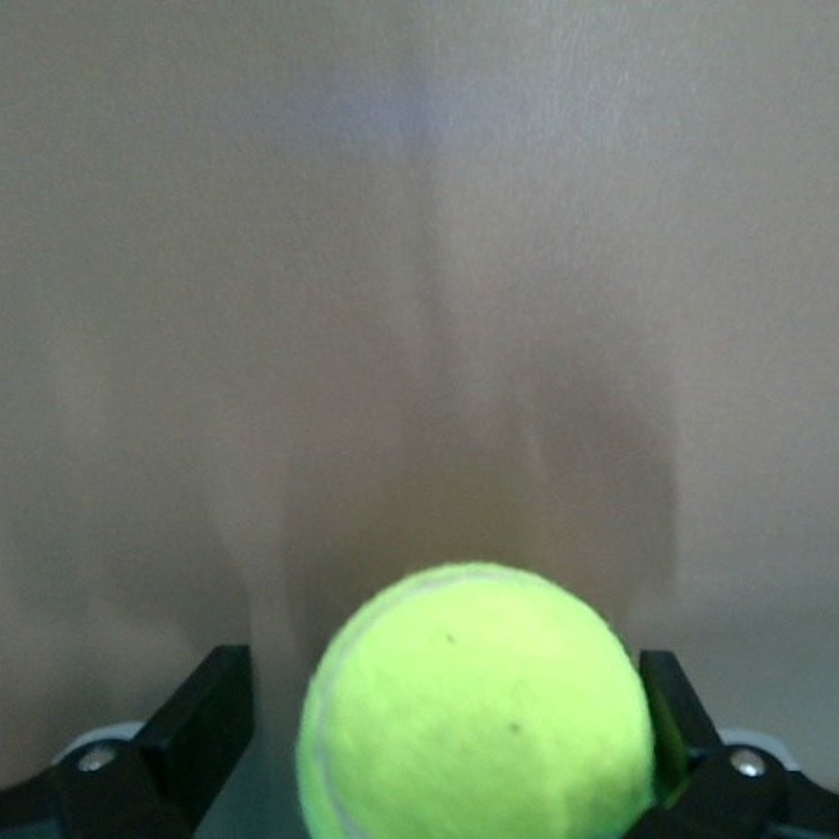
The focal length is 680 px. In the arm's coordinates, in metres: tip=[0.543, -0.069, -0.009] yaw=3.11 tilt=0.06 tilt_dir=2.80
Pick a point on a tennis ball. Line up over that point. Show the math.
Tennis ball: at (478, 700)
Spot straight below the gripper: (450, 668)
Error right in the picture ~ 0.006 m
Error up in the picture ~ 0.011 m (as if seen from straight overhead; perspective puts the point's pixel below the landing spot)
Picture right, in the arm's axes = (cos(yaw), sin(yaw)) = (cos(3.11), sin(3.11)) = (-1.000, 0.032)
Picture up, in the arm's axes = (-sin(yaw), cos(yaw)) = (-0.032, -1.000)
Move = error right * picture right + error up * picture up = 0.006 * (-1.000, 0.032) + 0.011 * (-0.032, -1.000) = (-0.006, -0.011) m
Goal = tip + move = (0.543, -0.069) + (-0.006, -0.011) = (0.537, -0.080) m
Distance to move = sqrt((-0.006)**2 + (-0.011)**2) = 0.013 m
Already lined up (within 0.02 m)? 0.013 < 0.02, so yes
